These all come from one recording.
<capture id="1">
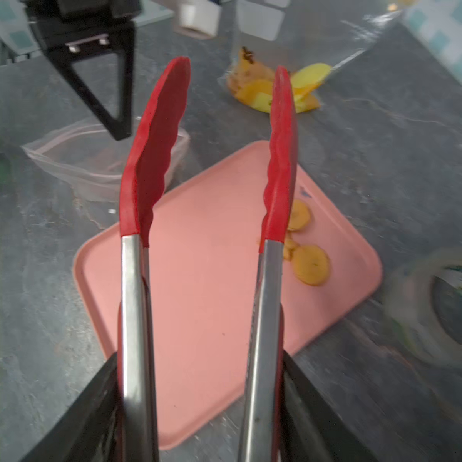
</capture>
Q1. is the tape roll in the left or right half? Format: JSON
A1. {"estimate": "right"}

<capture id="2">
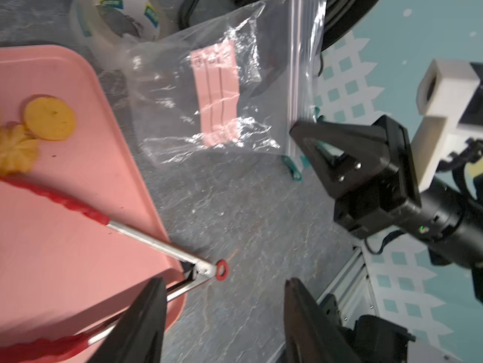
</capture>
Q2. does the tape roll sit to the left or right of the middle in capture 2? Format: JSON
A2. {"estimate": "left"}

